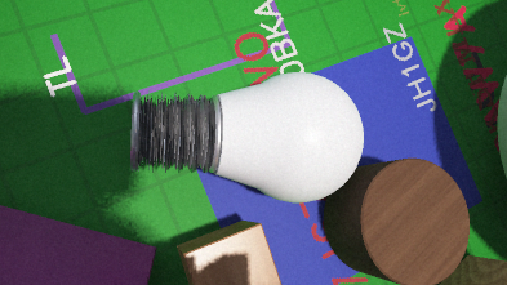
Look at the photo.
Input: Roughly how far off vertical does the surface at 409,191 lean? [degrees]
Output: Roughly 90 deg.
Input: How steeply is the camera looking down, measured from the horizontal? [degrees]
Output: Roughly 73 deg.
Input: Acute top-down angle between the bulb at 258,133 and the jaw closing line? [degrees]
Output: Roughly 1 deg.
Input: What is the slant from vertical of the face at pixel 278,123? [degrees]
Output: Roughly 60 deg.
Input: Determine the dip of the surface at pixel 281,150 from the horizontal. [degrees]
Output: Roughly 38 deg.
